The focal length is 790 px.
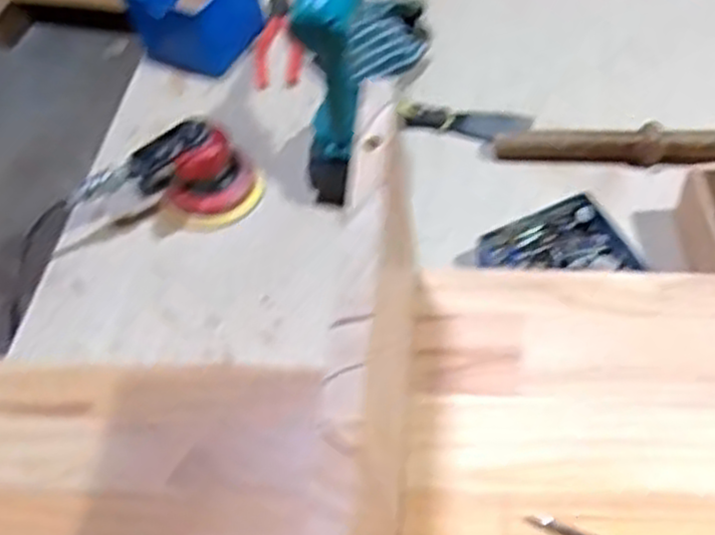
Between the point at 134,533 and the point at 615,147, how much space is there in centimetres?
61.3

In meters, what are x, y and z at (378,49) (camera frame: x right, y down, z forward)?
(0.027, -0.263, 0.955)

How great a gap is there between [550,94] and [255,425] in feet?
1.785

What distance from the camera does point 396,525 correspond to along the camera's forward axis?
463 millimetres

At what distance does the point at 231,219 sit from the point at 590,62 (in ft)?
1.587

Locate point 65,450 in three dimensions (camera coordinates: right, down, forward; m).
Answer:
(-0.245, 0.155, 0.695)

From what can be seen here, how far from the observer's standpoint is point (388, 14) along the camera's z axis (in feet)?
3.209

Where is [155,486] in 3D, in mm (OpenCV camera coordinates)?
(-164, 180, 666)

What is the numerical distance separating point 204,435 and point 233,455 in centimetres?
3.6

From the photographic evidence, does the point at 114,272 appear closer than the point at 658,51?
Yes

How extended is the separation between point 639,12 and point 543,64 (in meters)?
0.161

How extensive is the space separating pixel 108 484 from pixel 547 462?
379 millimetres

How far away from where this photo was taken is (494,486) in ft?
1.558

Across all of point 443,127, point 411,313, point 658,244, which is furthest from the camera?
point 443,127

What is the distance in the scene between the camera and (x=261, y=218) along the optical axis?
865mm

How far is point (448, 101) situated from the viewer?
0.970 meters

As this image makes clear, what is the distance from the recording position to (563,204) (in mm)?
811

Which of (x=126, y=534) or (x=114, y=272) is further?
(x=114, y=272)

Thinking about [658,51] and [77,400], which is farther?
[658,51]

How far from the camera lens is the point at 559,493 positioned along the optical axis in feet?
1.534

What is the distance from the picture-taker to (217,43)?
102.5cm

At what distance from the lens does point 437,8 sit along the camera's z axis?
1036 mm

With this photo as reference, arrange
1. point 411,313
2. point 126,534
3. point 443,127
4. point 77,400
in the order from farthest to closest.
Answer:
point 443,127 → point 77,400 → point 126,534 → point 411,313
